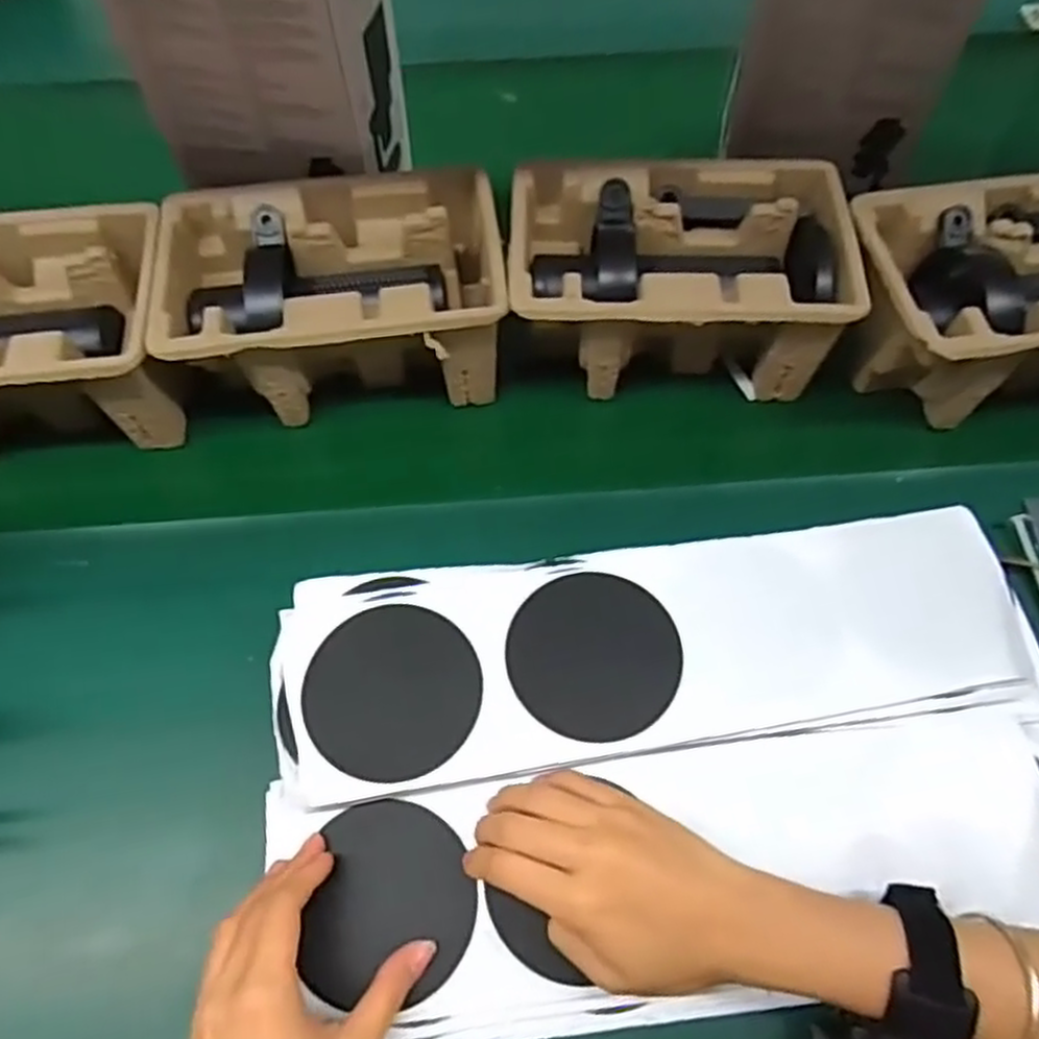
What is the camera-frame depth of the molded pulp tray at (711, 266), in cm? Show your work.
Edge pixels: (507, 285), (868, 285)
Physical span across the view: about 25.7 cm
Span in the image = 868 - 507 = 361 px
Focal length: about 790 px
Depth = focal length * physical span / span in the image = 790 * 25.7 / 361 = 56.2 cm
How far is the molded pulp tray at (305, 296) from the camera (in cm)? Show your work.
Edge pixels: (150, 296), (508, 296)
Physical span across the view: about 25.4 cm
Span in the image = 508 - 150 = 358 px
Depth = focal length * physical span / span in the image = 790 * 25.4 / 358 = 56.1 cm
